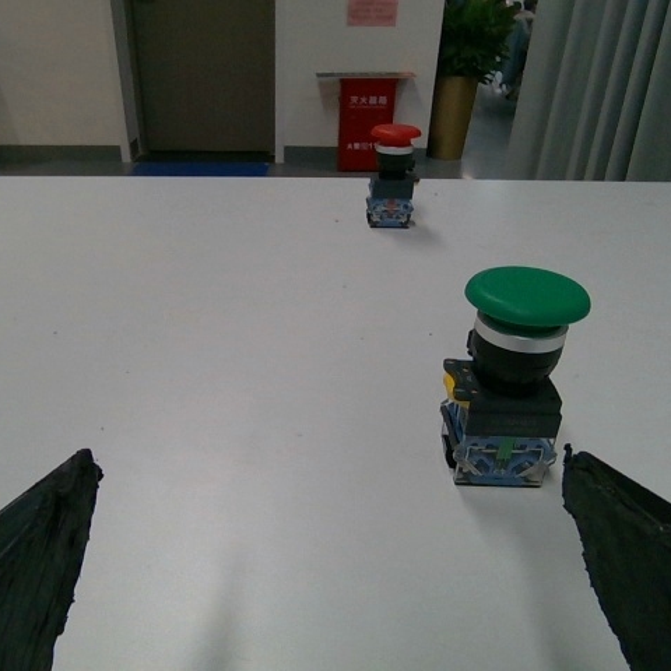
Is the red-capped button at x=390, y=176 left or right of the gripper, and by how much? [cm] Reply in plain English.
It's 8.1 cm right.
Compared with the jaws, is the green-capped button at x=513, y=379 on the left or the right? Reply in plain English.
My answer: right.
In gripper-forward terms, how far away is the green-capped button at x=513, y=379 from the tips? [cm] Reply in plain English.
That'd be 8.3 cm.
Estimate the distance between the camera and the red-capped button at x=390, y=176. [cm] Reply in plain English.
The depth is 43.7 cm.
